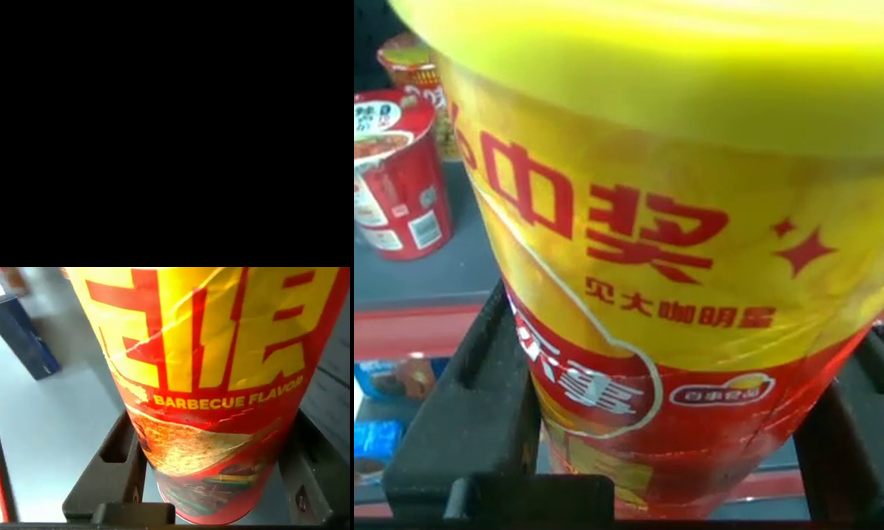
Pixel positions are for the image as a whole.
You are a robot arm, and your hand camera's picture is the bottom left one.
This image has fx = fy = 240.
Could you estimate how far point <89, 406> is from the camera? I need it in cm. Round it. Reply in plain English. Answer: Relative to the camera, point <89, 406> sits at a depth of 32 cm.
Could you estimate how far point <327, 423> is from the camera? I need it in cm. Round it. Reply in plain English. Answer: Relative to the camera, point <327, 423> sits at a depth of 24 cm.
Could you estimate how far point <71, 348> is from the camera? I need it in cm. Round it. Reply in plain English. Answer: Relative to the camera, point <71, 348> sits at a depth of 38 cm.
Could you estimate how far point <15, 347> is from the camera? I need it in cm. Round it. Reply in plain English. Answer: Relative to the camera, point <15, 347> sits at a depth of 28 cm.
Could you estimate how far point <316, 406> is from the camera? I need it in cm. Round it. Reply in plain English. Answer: Relative to the camera, point <316, 406> sits at a depth of 25 cm.
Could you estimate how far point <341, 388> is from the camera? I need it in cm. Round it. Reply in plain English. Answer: Relative to the camera, point <341, 388> sits at a depth of 21 cm.
